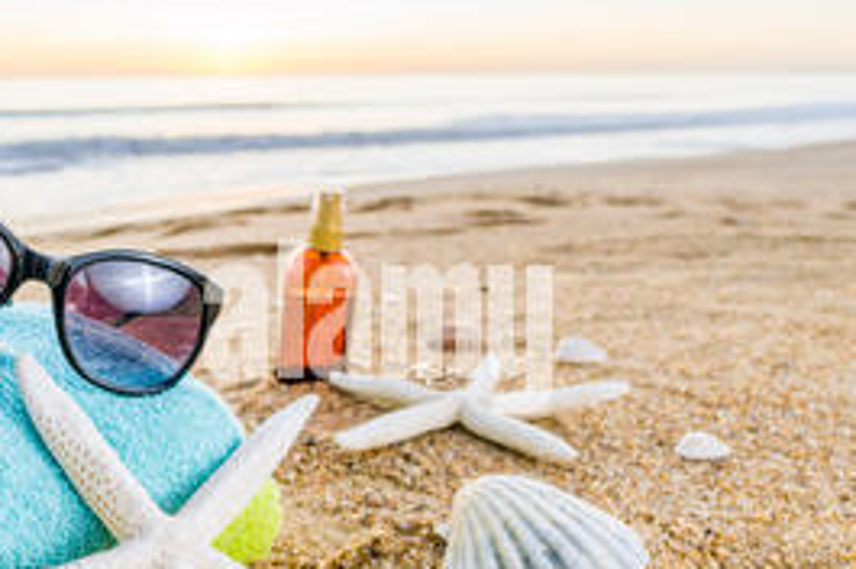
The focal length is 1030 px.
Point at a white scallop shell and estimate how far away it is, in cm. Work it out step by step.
Position in the image: (534, 547)
Opposite edges: (450, 535), (647, 560)
Size in the image = sqrt((647 - 450)**2 + (560 - 535)**2) = 199 px
True size ~ 8.2 cm
Distance from the camera = focal length * true size / size in the image = 1030 * 8.2 / 199 = 42.4 cm
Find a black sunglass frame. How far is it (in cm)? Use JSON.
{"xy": [17, 273], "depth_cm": 34.8}
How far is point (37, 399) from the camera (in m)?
0.35
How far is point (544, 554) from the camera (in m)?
0.42
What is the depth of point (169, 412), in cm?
39.0
